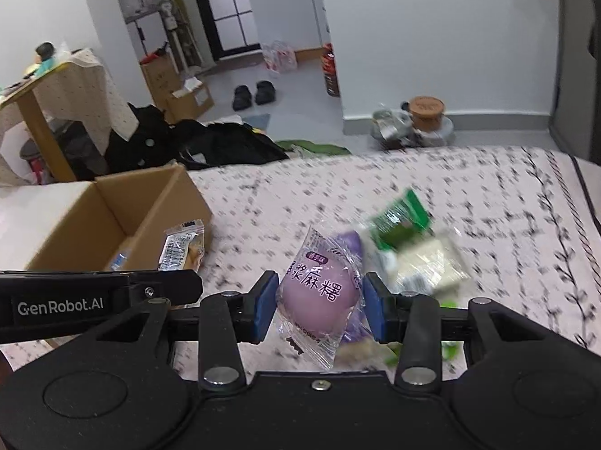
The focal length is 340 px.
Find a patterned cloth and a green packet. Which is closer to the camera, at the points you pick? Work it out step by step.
Patterned cloth: pixel (82, 93), depth ≈ 102.1 cm
Green packet: pixel (405, 219), depth ≈ 28.6 cm
Compare the depths: 28.6 < 102.1
Answer: green packet
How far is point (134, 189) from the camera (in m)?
0.359
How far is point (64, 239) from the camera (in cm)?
30.0
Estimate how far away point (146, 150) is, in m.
1.392
